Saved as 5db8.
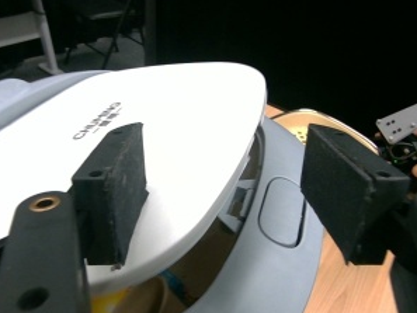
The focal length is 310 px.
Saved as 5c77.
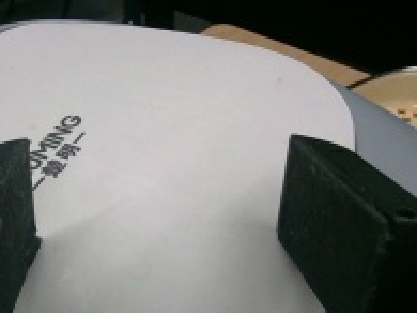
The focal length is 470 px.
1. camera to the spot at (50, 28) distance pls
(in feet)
0.6ft
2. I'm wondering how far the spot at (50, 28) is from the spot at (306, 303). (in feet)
0.5ft
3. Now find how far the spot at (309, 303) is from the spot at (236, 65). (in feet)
0.3ft
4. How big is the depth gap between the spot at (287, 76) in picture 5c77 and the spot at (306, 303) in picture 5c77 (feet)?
0.3ft
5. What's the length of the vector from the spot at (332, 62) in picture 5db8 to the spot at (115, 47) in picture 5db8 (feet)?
5.6ft
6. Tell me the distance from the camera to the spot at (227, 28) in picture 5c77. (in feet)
2.4ft
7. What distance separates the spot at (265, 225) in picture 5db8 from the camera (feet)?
0.5ft
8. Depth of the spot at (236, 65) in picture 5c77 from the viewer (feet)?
0.6ft
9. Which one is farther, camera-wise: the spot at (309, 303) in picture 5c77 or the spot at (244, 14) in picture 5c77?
the spot at (244, 14) in picture 5c77
